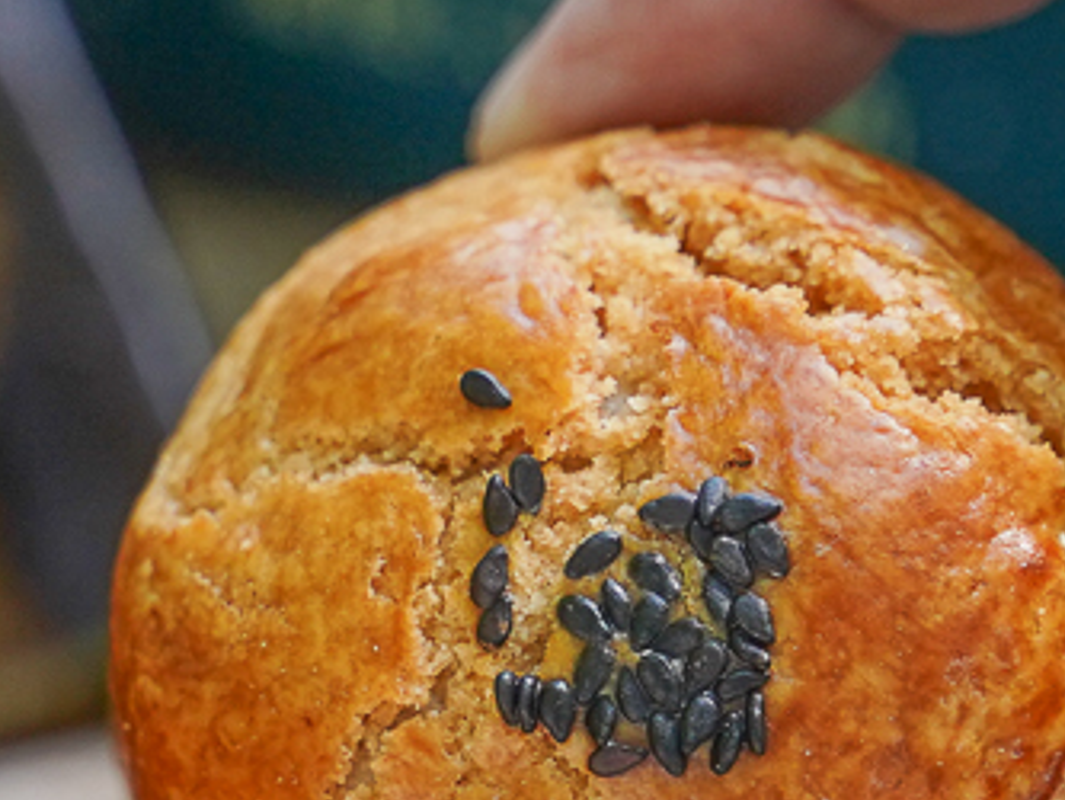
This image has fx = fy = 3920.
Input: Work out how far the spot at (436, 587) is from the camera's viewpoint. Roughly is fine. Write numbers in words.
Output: twenty centimetres
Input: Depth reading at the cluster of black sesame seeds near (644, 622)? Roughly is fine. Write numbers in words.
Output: twenty centimetres
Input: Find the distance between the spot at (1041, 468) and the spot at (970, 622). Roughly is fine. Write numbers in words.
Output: one centimetre
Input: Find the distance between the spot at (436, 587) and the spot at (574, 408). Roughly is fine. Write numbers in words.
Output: one centimetre
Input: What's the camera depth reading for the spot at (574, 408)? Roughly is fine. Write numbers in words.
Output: twenty centimetres
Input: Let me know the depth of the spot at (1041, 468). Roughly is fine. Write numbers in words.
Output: twenty-one centimetres
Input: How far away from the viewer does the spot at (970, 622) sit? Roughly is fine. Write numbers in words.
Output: twenty centimetres
